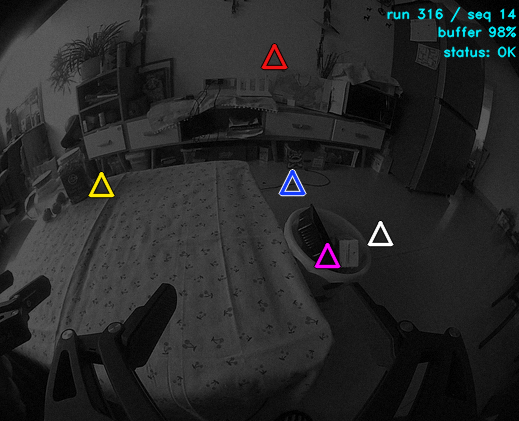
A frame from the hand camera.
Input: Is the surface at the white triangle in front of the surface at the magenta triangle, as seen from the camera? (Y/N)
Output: N.
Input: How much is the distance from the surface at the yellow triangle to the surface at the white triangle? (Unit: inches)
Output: 46.1 inches.
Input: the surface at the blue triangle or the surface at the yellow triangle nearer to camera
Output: The surface at the yellow triangle.
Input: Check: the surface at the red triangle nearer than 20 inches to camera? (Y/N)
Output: N.
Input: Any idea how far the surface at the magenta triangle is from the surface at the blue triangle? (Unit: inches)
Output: 35.7 inches.
